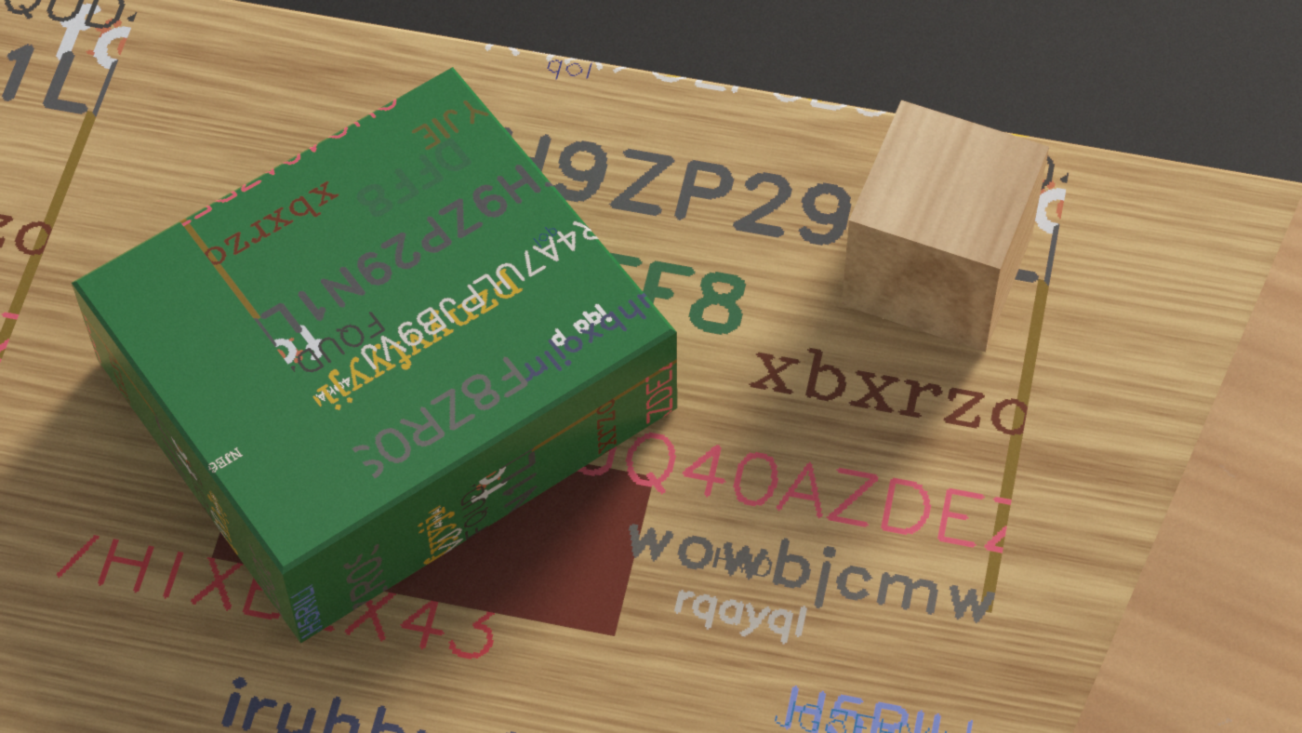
### The surface at (383,10) and the box seen at (379,349): which is further from the camera? Answer in a sentence.
Ranking the surface at (383,10) and the box seen at (379,349) by depth, the farther comes out as the surface at (383,10).

### Depth estimate for the block seen at (943,225), please. I need it in mm. No need to be exact. Answer in a sentence.
Seen from the camera, the block seen at (943,225) lies at a depth of 512 mm.

### Which of the surface at (112,721) and the surface at (1006,125) is the camera farther from? Answer in a sentence.
Of the surface at (112,721) and the surface at (1006,125), the more remote from the camera is the surface at (1006,125).

### What is the distance between the camera and the surface at (568,330), in mm? No need to be exact. Answer in a sentence.
The surface at (568,330) sits 502 mm from the camera.

### Camera-to-surface at (1017,199) range, in mm? No need to be exact. Answer in a sentence.
The surface at (1017,199) sits 515 mm from the camera.

### How far is the box seen at (379,349) to the block seen at (943,225), in mm? No need to be exact. Answer in a sentence.
The distance from the box seen at (379,349) to the block seen at (943,225) is 103 mm.

### Quick one: depth of the surface at (316,697), in mm? No need to be exact. Answer in a sentence.
The depth of the surface at (316,697) is 497 mm.

